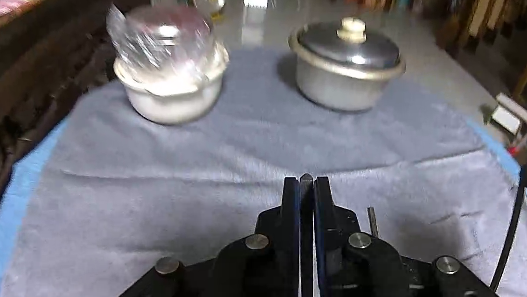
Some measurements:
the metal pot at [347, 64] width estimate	20 cm
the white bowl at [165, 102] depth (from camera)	37 cm
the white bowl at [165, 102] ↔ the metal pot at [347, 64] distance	29 cm
